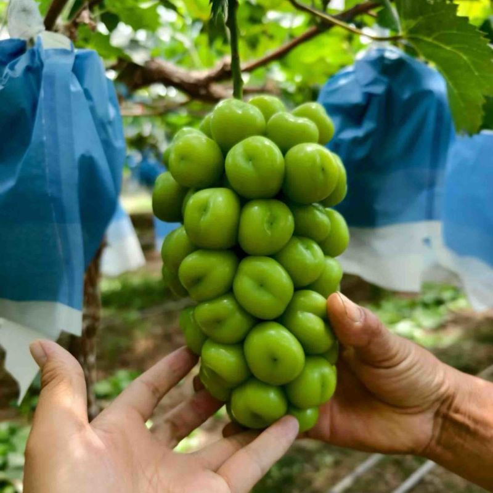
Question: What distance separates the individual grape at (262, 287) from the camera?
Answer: Approximately 459 mm

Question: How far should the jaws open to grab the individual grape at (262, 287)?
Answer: Approximately 41 mm

